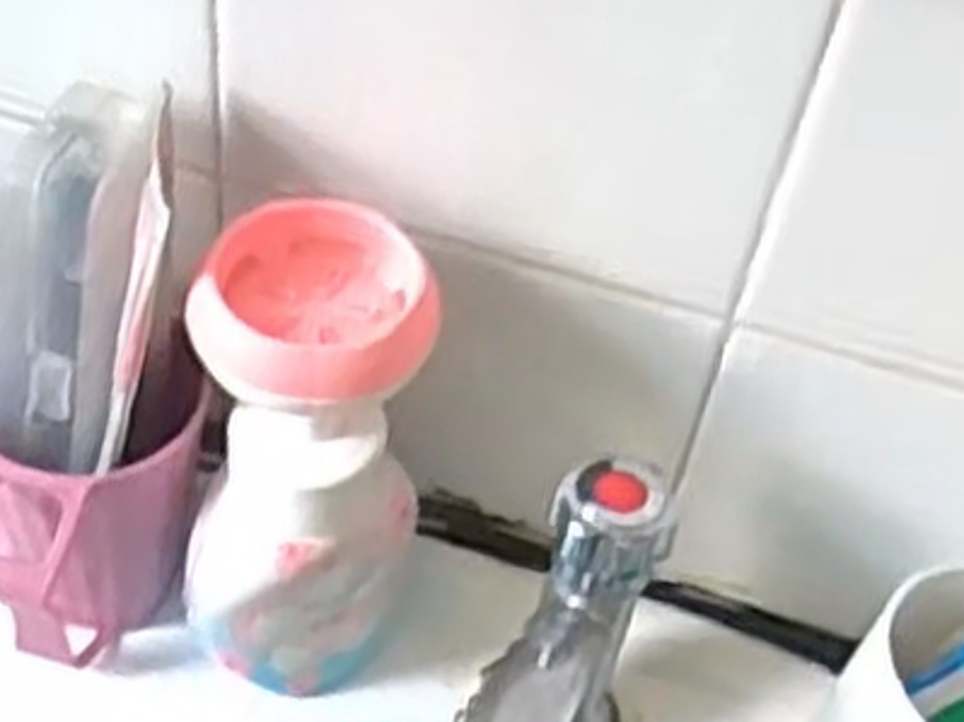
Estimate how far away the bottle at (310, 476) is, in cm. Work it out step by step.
Edge pixels: (313, 199), (310, 696)
Real size: about 14.6 cm
Size in pixels = sqrt((313 - 310)^2 + (696 - 199)^2) = 497 px
Focal length: about 1700 px
Distance from the camera = focal length * real size / size in pixels = 1700 * 14.6 / 497 = 49.9 cm
